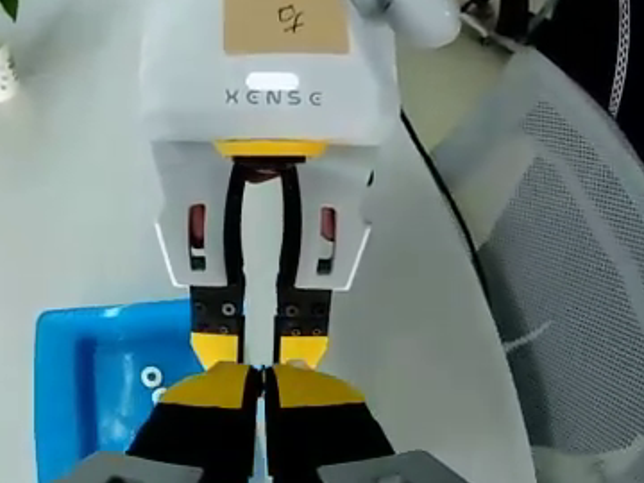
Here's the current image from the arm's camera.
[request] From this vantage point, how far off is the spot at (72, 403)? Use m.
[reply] I'd estimate 0.215 metres.
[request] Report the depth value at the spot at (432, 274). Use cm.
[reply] It's 31.7 centimetres away.
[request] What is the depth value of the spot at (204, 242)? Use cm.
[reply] 14.4 centimetres or so.
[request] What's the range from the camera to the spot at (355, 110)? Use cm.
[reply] 7.4 centimetres or so.
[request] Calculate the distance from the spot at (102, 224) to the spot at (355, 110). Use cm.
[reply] Approximately 30.6 centimetres.
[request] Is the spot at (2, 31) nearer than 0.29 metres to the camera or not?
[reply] no
